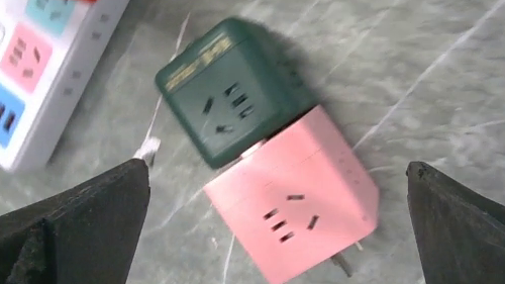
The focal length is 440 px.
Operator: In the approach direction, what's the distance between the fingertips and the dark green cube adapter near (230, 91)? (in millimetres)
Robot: 60 mm
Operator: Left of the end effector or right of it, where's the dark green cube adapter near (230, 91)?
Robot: Left
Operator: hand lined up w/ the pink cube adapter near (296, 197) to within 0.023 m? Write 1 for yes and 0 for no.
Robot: 0
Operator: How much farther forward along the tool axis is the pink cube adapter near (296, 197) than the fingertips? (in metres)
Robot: 0.016 m
